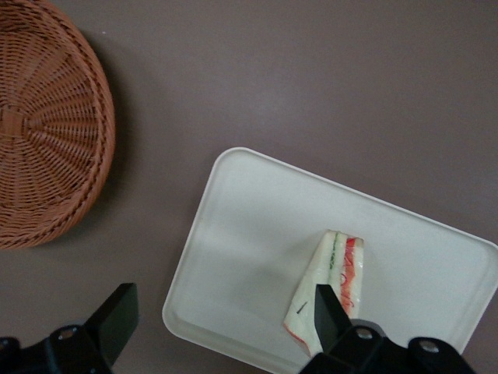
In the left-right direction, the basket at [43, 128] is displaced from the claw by 24.4 cm to the left.
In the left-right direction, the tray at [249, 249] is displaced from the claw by 1.1 cm to the right.
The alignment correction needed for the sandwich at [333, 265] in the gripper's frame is 10.8 cm to the right and 6.3 cm down.
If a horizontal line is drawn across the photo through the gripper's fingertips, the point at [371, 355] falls below it.
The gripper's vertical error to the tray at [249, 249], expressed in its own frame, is 6.0 cm down.
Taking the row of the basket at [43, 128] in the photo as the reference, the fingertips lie below it.
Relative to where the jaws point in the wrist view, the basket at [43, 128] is 9.3 cm up.
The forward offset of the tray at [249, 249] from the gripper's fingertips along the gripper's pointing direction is 21.8 cm.
